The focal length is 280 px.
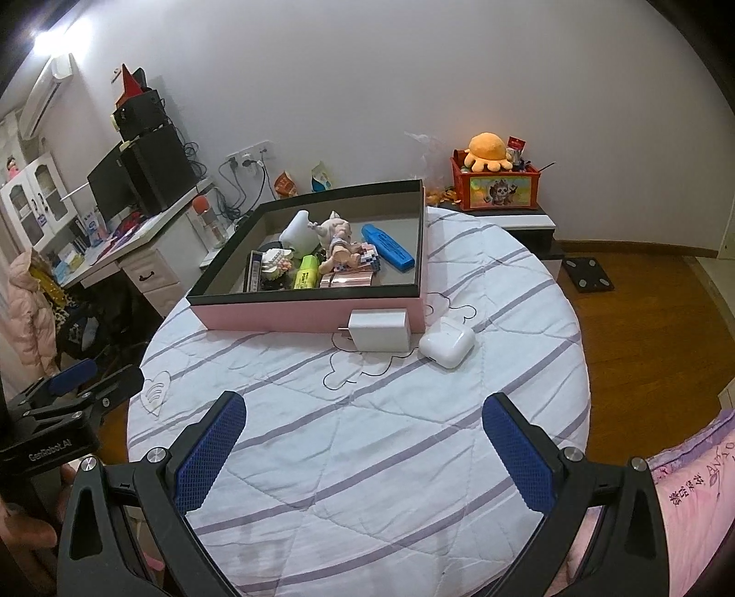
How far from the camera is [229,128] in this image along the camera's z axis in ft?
3.27

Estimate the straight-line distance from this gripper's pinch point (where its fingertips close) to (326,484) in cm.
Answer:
11.1

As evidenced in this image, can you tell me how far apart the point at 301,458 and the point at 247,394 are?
93 mm

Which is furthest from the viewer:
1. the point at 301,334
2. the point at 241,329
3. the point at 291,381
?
the point at 241,329

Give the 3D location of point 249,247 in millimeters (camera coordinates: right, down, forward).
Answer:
(-184, -111, 430)

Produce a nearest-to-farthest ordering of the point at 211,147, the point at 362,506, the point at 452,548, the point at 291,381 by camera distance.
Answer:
the point at 452,548
the point at 362,506
the point at 291,381
the point at 211,147

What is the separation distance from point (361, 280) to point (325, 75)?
3.562ft

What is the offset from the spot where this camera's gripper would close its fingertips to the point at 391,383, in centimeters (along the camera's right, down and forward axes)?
(2.4, 2.2, 10.7)

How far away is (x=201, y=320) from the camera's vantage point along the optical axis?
0.33 meters

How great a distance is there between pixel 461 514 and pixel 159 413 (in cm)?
32.8

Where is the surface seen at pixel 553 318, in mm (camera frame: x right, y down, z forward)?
(190, 3, 236)

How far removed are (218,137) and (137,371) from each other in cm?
135.8

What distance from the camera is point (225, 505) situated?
0.18m

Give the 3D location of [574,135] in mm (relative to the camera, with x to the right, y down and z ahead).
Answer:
(957, -808, 807)

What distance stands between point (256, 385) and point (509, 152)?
3.882ft

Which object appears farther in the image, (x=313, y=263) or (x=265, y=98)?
(x=265, y=98)

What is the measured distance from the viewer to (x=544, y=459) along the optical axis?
2.42 inches

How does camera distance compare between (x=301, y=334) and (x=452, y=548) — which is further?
(x=301, y=334)

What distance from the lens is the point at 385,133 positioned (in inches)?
39.19

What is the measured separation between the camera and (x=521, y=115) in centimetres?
82.3

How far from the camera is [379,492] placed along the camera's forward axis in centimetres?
17.4

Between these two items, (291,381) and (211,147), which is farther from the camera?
(211,147)

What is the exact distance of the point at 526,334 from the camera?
232 millimetres

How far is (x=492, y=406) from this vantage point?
99 mm

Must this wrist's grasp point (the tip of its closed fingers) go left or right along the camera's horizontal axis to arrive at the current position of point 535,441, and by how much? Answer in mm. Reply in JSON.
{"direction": "right", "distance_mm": 53}

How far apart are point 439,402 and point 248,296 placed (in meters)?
0.21

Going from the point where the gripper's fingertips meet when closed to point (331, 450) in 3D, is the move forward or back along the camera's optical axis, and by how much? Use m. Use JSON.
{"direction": "forward", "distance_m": 0.076}
